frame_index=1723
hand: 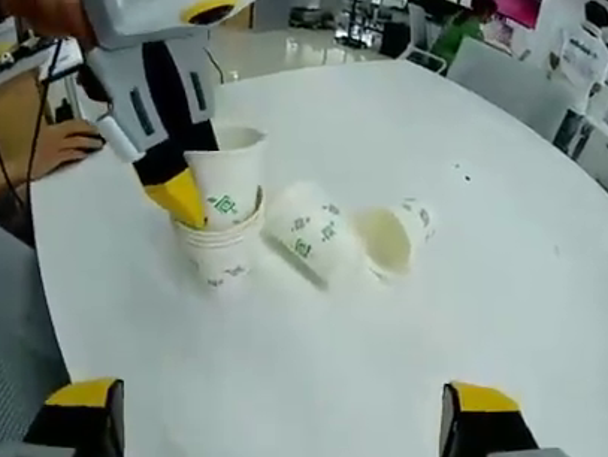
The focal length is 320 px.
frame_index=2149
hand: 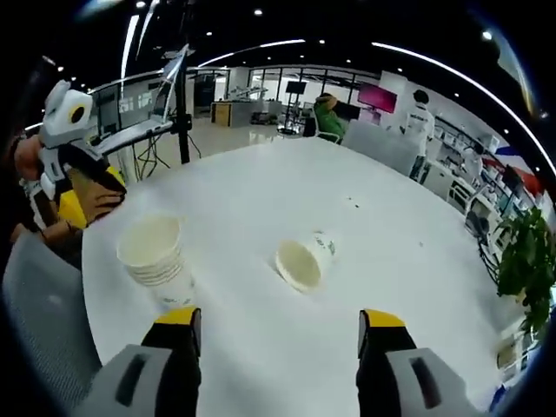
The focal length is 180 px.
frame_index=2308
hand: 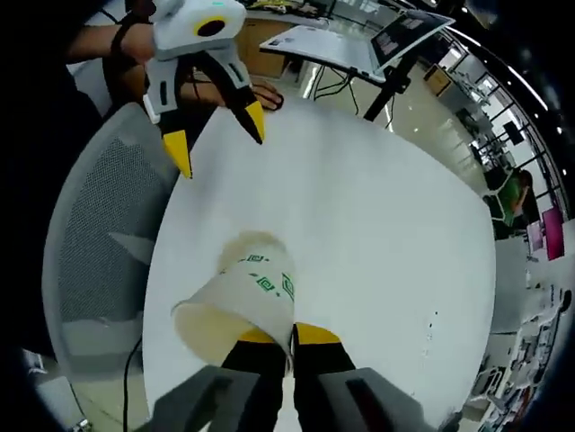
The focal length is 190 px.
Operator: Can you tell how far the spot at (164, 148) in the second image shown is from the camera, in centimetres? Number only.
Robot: 269.1
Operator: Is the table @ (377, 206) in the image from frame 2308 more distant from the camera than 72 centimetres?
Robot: No.
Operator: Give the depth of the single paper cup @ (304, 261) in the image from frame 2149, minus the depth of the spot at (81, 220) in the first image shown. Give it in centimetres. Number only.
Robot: -9.0
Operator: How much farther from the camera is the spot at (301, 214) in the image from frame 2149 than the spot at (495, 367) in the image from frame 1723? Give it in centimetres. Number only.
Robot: 13.0
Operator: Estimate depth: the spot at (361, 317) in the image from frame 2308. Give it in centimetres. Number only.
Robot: 29.1
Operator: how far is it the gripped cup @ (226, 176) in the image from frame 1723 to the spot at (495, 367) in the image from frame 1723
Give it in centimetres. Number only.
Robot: 30.6
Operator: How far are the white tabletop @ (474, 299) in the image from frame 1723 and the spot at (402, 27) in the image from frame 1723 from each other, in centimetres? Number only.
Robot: 384.0
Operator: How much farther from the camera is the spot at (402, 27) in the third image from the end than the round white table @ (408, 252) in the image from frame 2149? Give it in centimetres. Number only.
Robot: 273.1
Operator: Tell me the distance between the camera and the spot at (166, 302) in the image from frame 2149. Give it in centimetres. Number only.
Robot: 16.9
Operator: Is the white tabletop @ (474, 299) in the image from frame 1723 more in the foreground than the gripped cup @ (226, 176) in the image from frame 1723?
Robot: No.
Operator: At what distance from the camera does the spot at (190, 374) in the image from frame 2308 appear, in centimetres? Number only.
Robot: 21.2
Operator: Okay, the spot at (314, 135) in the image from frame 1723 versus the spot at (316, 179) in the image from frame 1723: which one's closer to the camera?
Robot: spot at (316, 179) in the image from frame 1723
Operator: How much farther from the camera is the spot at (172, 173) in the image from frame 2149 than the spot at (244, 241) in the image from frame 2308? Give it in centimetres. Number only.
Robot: 18.9
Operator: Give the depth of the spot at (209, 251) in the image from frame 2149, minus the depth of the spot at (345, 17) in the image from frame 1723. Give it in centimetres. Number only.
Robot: -391.8
